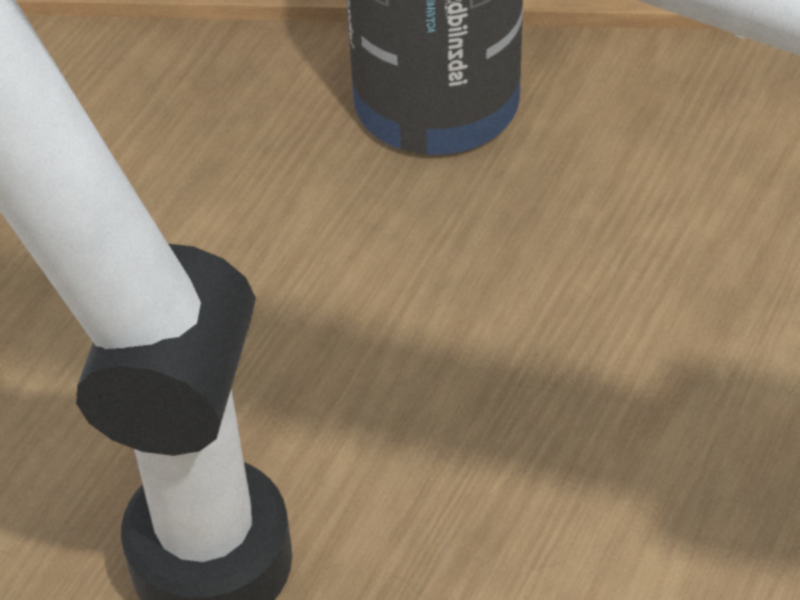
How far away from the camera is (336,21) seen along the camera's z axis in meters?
0.98

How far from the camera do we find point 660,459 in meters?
0.79

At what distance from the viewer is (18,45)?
1.751 ft

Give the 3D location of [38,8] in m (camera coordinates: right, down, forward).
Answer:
(-0.199, -0.160, 0.983)

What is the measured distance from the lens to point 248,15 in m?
0.98

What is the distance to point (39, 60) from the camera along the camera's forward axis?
0.54 metres

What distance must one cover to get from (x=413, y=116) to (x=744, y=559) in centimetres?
27.6

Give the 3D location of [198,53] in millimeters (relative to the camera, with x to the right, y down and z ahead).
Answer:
(-108, -133, 963)

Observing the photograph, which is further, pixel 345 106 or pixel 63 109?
pixel 345 106

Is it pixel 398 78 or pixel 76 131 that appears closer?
pixel 76 131

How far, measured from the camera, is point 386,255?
0.87 m

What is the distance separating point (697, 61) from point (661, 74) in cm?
2.2

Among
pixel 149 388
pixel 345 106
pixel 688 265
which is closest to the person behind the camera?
pixel 149 388

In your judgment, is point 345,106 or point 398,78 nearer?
point 398,78

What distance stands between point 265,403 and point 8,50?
31.1 centimetres

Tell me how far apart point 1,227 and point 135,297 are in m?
0.31

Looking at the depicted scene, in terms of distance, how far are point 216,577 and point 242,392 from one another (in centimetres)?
12.3

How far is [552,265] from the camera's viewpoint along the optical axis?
0.86 m

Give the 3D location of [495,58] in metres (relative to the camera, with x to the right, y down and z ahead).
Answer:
(0.046, -0.117, 0.866)

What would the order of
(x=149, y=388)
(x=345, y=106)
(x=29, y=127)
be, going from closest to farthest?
(x=29, y=127) < (x=149, y=388) < (x=345, y=106)

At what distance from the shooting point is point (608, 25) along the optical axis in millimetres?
966

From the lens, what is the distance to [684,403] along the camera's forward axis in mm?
806

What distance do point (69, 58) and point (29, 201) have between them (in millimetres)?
417
